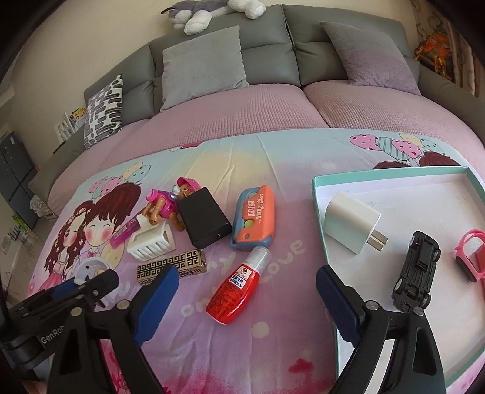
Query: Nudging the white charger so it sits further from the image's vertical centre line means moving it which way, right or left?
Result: right
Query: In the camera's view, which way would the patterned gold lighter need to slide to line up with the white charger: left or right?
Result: right
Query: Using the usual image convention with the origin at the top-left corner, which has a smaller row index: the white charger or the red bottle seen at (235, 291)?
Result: the white charger
